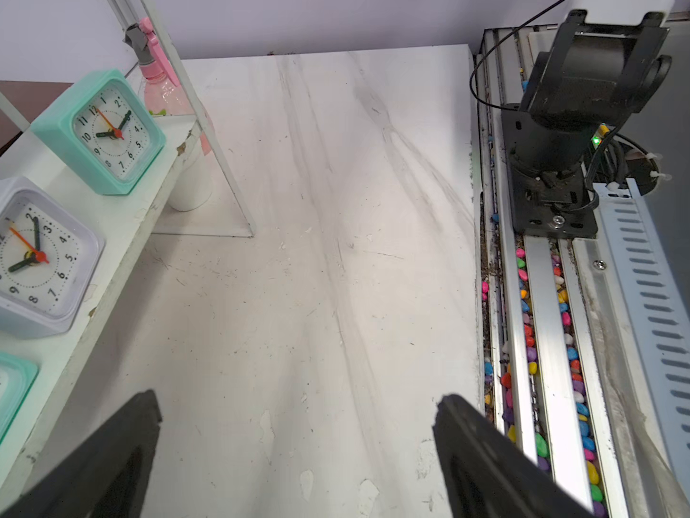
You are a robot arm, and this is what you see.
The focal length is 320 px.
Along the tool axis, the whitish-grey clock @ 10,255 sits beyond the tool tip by 7 cm.
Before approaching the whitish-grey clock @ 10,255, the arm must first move 14 cm to the left and 1 cm up.
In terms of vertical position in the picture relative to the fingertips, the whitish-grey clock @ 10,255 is further up.
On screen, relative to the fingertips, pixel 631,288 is higher.
